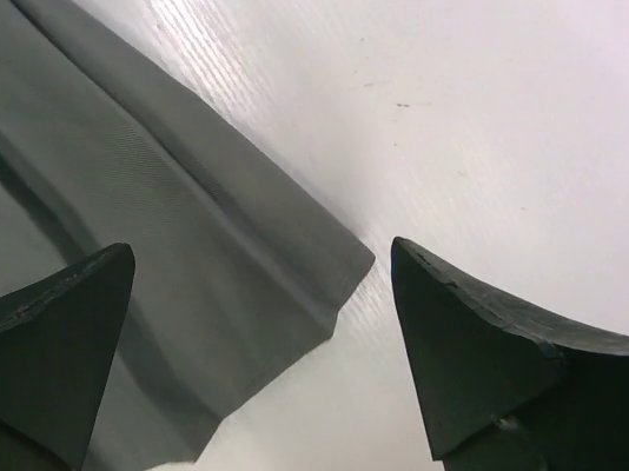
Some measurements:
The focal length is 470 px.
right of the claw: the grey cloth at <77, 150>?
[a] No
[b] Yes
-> a
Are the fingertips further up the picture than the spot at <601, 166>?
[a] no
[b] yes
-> a
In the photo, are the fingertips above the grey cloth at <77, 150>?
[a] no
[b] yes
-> a
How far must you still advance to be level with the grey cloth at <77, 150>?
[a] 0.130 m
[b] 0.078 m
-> b
